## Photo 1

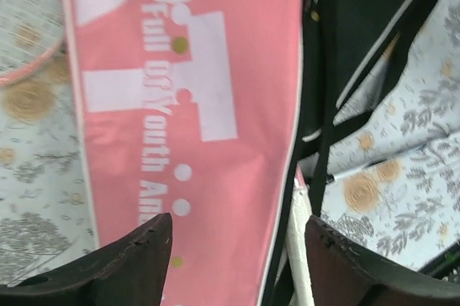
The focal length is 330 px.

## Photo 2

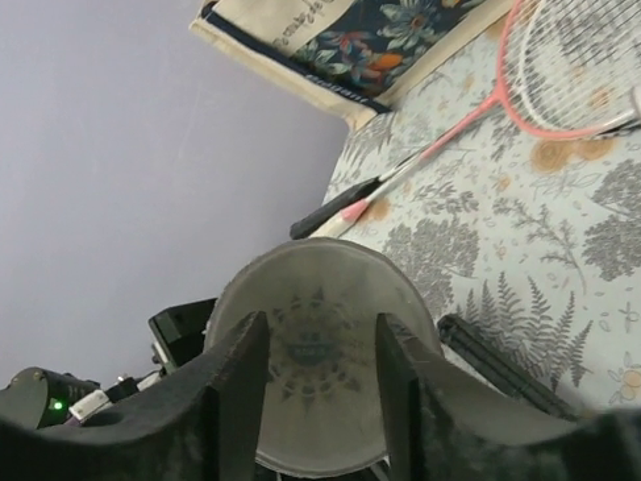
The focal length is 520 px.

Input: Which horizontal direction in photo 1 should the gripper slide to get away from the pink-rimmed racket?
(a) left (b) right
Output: b
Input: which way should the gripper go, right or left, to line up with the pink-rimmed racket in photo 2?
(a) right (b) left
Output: a
